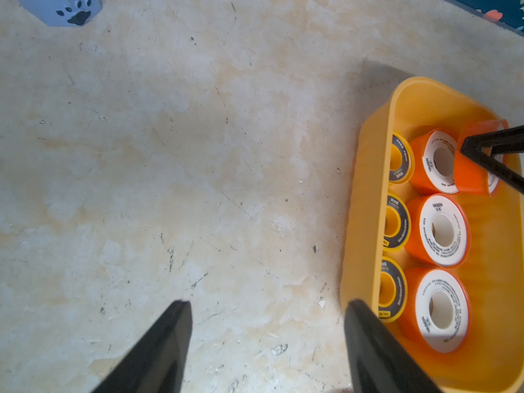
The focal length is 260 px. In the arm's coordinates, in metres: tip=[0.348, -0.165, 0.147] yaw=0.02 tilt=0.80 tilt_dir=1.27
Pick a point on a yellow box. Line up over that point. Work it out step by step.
Yellow box: at (486, 367)
Spot straight below the gripper: (224, 275)
Offset right in the picture: about 0.218 m
Offset up in the picture: about -0.070 m
Picture right, in the arm's axes = (cos(yaw), sin(yaw)) = (cos(0.02), sin(0.02)) = (1.000, 0.020)
Picture up, in the arm's axes = (-sin(yaw), cos(yaw)) = (-0.020, 1.000)
Move = offset right * picture right + offset up * picture up = 0.218 * (1.000, 0.020) + (-0.070) * (-0.020, 1.000) = (0.219, -0.066) m
Goal = tip + move = (0.348, -0.165) + (0.219, -0.066) = (0.567, -0.231) m
Distance to move = sqrt(0.219^2 + (-0.066)^2) = 0.229 m
Lined up already (within 0.02 m)? 0.229 >= 0.02, so no
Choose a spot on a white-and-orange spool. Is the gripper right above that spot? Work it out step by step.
White-and-orange spool: at (435, 146)
Spot straight below the gripper: (224, 275)
Offset right in the picture: about 0.209 m
Offset up in the picture: about 0.117 m
Picture right, in the arm's axes = (cos(yaw), sin(yaw)) = (cos(0.02), sin(0.02)) = (1.000, 0.020)
Picture up, in the arm's axes = (-sin(yaw), cos(yaw)) = (-0.020, 1.000)
Move = offset right * picture right + offset up * picture up = 0.209 * (1.000, 0.020) + 0.117 * (-0.020, 1.000) = (0.207, 0.121) m
Goal = tip + move = (0.348, -0.165) + (0.207, 0.121) = (0.555, -0.044) m
Distance to move = sqrt(0.207^2 + 0.121^2) = 0.240 m
Lined up (within 0.02 m)? 0.240 >= 0.02, so no
